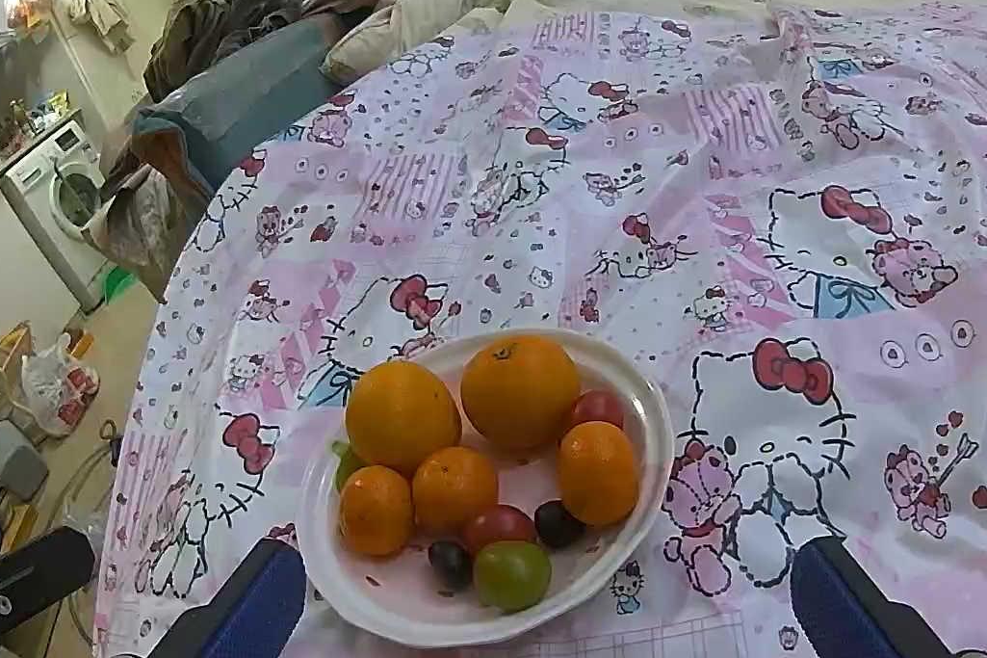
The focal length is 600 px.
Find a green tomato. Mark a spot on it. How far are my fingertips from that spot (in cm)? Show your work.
Where the fingertips would meet: pixel (553, 539), depth: about 12.9 cm
Green tomato: pixel (509, 570), depth: about 23.2 cm
Ahead = object depth - fingertip depth = 23.2 - 12.9 = 10.3 cm
Right of the fingertips: about -1.7 cm
Down from the fingertips: about 4.3 cm
Total distance = sqrt(ahead^2 + right^2 + down^2) = sqrt(10.3^2 + (-1.7)^2 + 4.3^2) = 11.3 cm
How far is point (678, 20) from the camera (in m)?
0.71
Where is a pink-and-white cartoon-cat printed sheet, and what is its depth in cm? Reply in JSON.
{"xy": [948, 302], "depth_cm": 27.6}
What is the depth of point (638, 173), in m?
0.48
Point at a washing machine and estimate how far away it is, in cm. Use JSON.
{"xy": [54, 184], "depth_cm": 182.1}
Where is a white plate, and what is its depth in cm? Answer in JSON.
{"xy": [391, 597], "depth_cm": 26.0}
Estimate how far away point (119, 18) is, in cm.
193.6
